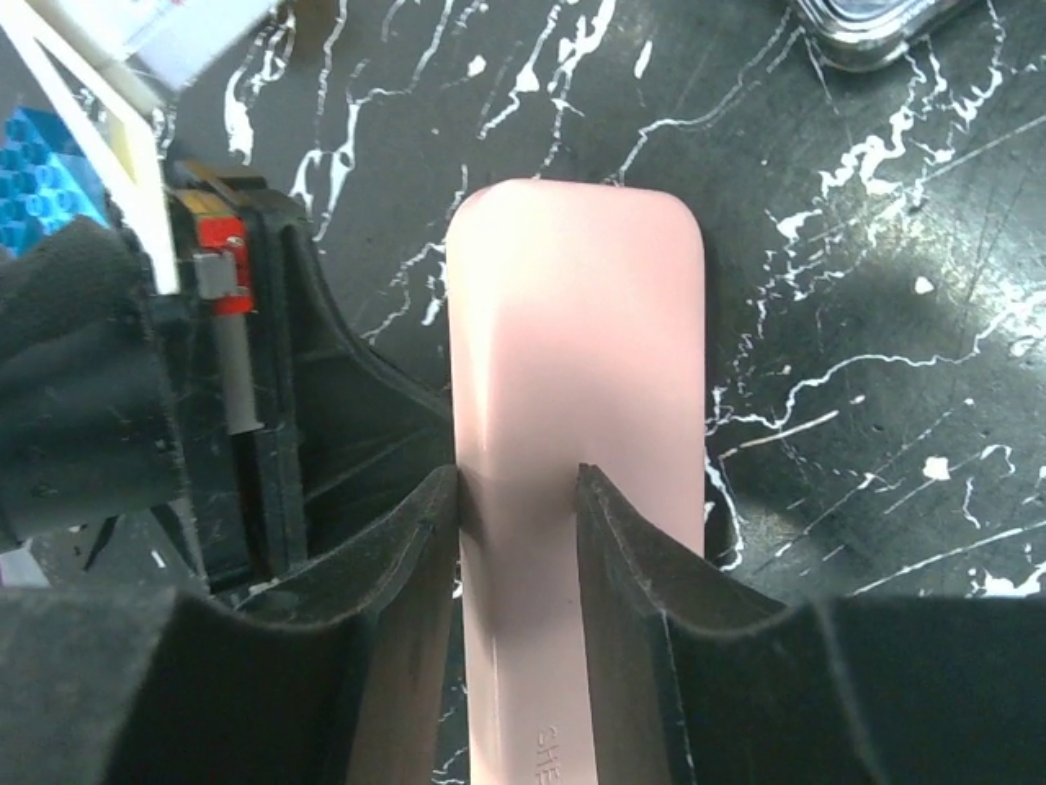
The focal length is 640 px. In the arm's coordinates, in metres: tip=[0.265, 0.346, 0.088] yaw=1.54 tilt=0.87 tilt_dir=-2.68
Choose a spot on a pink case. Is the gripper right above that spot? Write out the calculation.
Pink case: pixel (576, 287)
Going straight down, the gripper lands at: (517, 484)
Offset right in the picture ~ 0.010 m
Offset up in the picture ~ 0.045 m
Picture right, in the arm's axes = (cos(yaw), sin(yaw)) = (cos(1.54), sin(1.54)) = (0.031, 1.000)
Picture up, in the arm's axes = (-sin(yaw), cos(yaw)) = (-1.000, 0.031)
Move = offset right * picture right + offset up * picture up = 0.010 * (0.031, 1.000) + 0.045 * (-1.000, 0.031) = (-0.045, 0.011) m
Target = tip + move = (0.265, 0.346) + (-0.045, 0.011) = (0.220, 0.357) m
Distance to move = sqrt((-0.045)**2 + 0.011**2) = 0.046 m
Lined up (within 0.02 m)? 0.046 >= 0.02, so no
